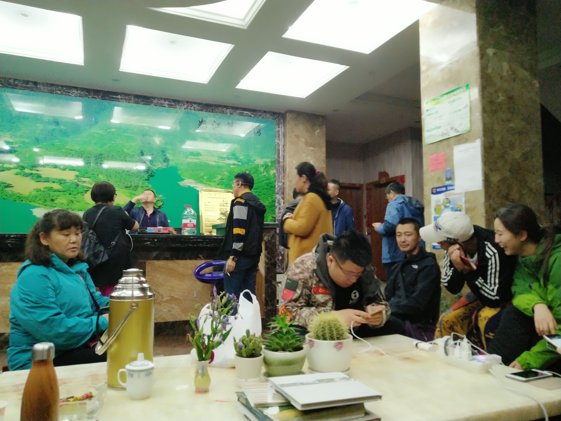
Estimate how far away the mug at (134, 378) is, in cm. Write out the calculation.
Edges: (139, 352), (138, 399)
Actual size ≈ 13.3 cm
Size in pixels = sqrt((139 - 138)^2 + (399 - 352)^2) = 47 px
Focal length ≈ 440 px
Distance = focal length * actual size / size in pixels = 440 * 13.3 / 47 = 124.5 cm
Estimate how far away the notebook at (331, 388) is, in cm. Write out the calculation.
Edges: (268, 381), (381, 397)
Actual size ≈ 29.4 cm
Size in pixels = sqrt((381 - 268)^2 + (397 - 381)^2) = 114 px
Distance = focal length * actual size / size in pixels = 440 * 29.4 / 114 = 113.5 cm
